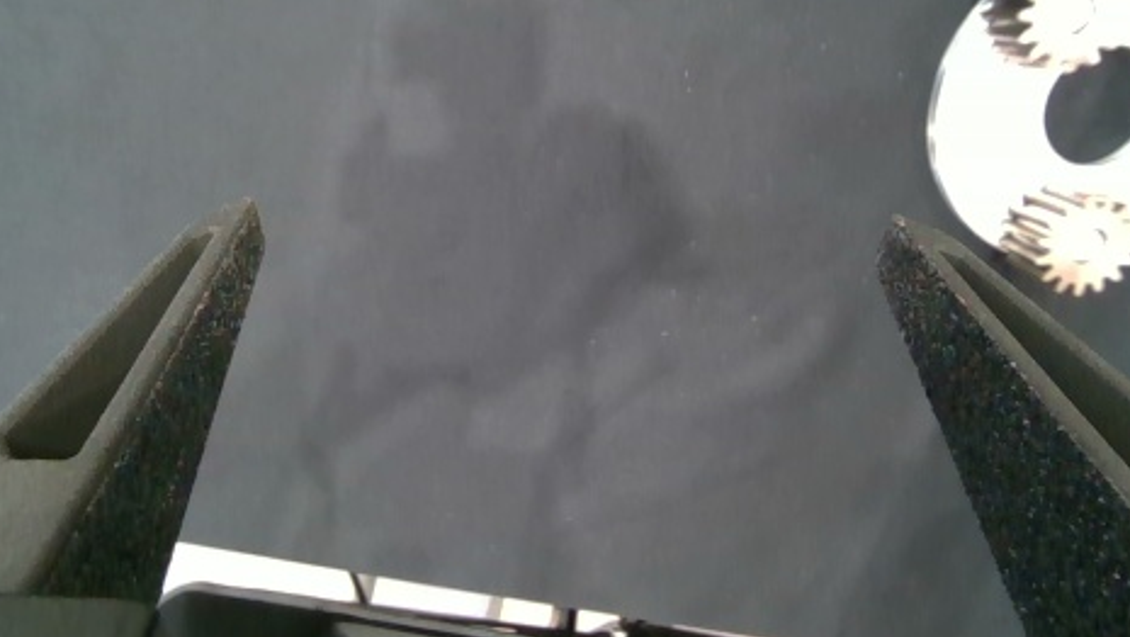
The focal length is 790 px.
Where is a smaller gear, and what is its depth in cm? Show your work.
Position in the image: (1070, 227)
Endpoints: (1062, 293), (1073, 192)
Size in the image = √((1073 − 1062)² + (293 − 192)²) = 102 px
Actual size ≈ 4.5 cm
Depth = focal length × actual size ÷ size in the image = 790 × 4.5 ÷ 102 = 34.9 cm
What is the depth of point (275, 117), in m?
0.334
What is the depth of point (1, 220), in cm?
34.5
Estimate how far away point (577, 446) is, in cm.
38.2
